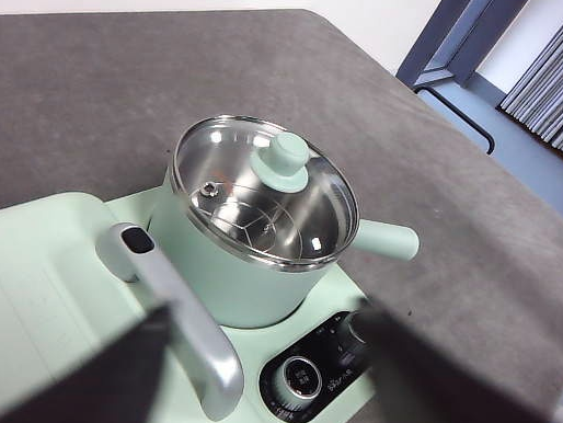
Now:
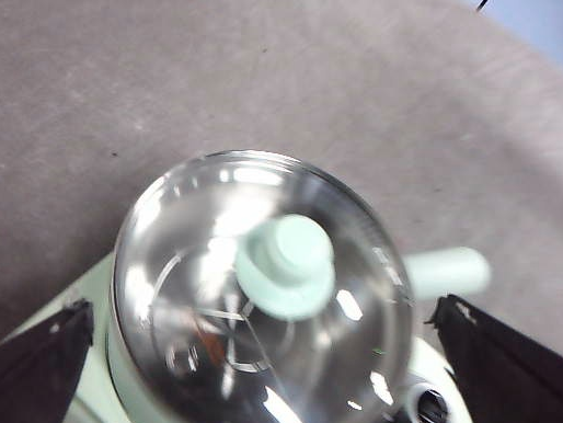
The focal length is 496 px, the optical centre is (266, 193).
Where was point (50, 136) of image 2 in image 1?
[127, 129]
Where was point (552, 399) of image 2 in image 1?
on the gripper
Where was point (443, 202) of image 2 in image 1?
hidden
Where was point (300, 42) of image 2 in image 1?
[316, 120]
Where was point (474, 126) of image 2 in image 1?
[444, 205]
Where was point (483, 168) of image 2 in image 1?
[446, 233]
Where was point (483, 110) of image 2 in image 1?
[454, 197]
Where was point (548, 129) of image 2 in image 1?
[506, 223]
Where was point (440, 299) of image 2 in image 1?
on the gripper
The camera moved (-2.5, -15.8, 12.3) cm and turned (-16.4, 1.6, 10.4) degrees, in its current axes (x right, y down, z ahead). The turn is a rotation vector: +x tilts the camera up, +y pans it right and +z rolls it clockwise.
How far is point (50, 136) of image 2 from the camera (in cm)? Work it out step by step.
In image 1: (127, 129)
Lens distortion: small
With the camera's turn undone = (127, 129) rotated by (16.4, -1.6, -10.4) degrees = (77, 5)
Parallax in y = 5 − 136 = -131 px
Pixels from centre = 5 − 193 = -188 px
Depth = (focal length × move down − pixels from centre × move ahead) / parallax = (496 × (-15.8) − (-188) × 12.3) / (-131) = (-7836.8 − (-2312.4)) / (-131) = -5524.4 / (-131) = 42.2 cm
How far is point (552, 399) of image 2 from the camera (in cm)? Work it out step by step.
In image 1: it moves with the camera, so can't triangulate
Estimated depth ≈ 7.9 cm
